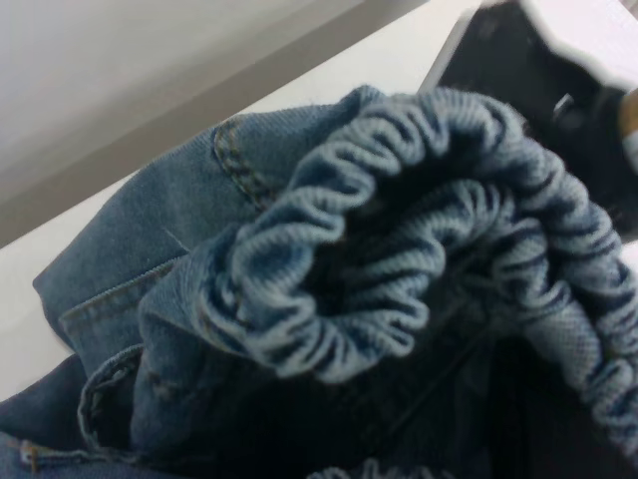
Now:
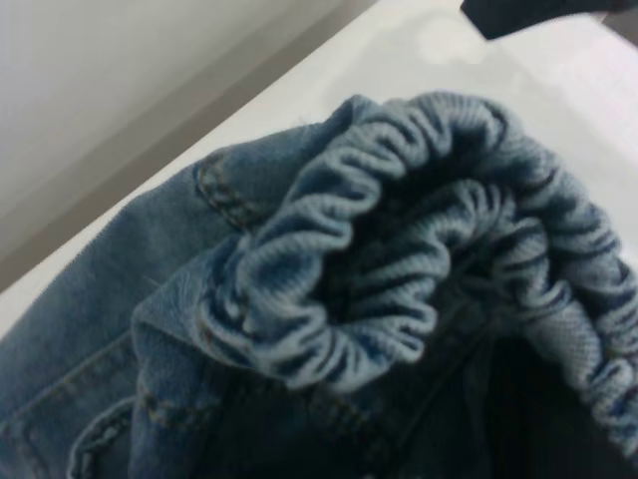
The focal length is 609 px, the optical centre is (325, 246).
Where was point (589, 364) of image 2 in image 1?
moved
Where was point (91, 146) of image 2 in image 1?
[196, 65]
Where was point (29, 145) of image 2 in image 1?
[153, 54]
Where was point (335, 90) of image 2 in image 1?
[419, 54]
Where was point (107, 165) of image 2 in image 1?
[203, 85]
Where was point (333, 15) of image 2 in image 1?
out of view
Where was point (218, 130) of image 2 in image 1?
[316, 72]
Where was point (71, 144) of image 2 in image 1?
[182, 60]
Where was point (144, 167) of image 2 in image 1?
[231, 93]
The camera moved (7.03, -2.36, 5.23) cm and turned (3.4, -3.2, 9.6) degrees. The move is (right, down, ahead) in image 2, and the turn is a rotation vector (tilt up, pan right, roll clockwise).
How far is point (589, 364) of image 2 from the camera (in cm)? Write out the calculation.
Match in image 1: it moved, so can't triangulate
Depth ≈ 9.5 cm
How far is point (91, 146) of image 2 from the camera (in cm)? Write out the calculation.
Match in image 1: (196, 65)
Lens distortion: small
Corrected for the turn = (196, 65) rotated by (-3.4, 3.2, -9.6) degrees = (208, 126)
Parallax in x = 208 - 91 = 117 px
Pixels from centre = 208 - 325 = -117 px
Depth = (focal length × move right - pixels from centre × move ahead) / parallax = (609 × 7.03 - (-117) × 5.23) / 117 = (4281.27 - (-611.91)) / 117 = 4893.18 / 117 = 41.8 cm
